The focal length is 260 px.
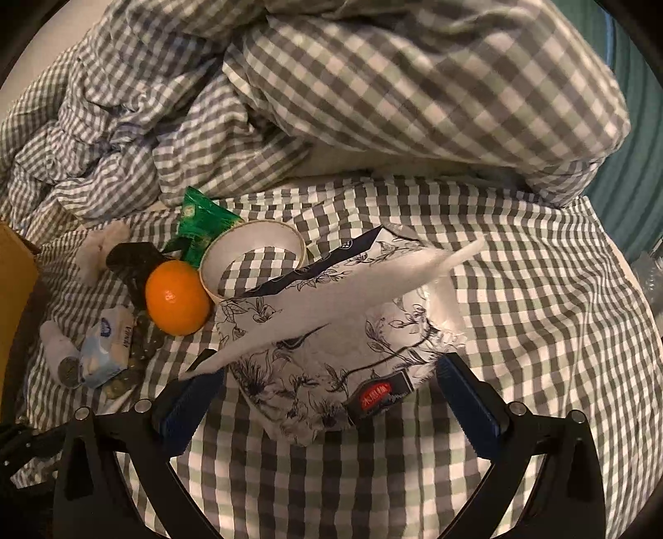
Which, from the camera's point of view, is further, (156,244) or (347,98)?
(156,244)

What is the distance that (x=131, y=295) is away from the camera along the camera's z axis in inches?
7.34

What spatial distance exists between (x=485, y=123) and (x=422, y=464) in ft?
0.578

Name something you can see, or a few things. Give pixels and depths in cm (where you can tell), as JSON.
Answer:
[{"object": "white tissue", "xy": [352, 290]}, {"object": "floral tissue packet", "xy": [331, 352], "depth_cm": 10.6}]

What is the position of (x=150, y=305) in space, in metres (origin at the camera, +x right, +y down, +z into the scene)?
(-0.130, 0.020, 0.150)

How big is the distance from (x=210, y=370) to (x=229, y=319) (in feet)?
0.125

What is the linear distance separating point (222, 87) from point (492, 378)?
1.110ft

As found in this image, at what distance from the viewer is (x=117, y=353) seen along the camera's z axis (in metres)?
0.128

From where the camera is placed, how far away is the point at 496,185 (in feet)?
0.649

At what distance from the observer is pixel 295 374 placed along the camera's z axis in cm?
10.2

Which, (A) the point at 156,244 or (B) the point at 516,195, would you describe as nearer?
(B) the point at 516,195

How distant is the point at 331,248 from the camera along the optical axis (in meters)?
0.196

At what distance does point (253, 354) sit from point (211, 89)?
272 mm

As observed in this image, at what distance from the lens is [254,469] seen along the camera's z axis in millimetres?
112

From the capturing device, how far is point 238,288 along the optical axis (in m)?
0.196

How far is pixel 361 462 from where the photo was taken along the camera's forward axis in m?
0.111

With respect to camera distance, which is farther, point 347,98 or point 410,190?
point 410,190

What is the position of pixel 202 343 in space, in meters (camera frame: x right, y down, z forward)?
(-0.095, 0.048, 0.166)
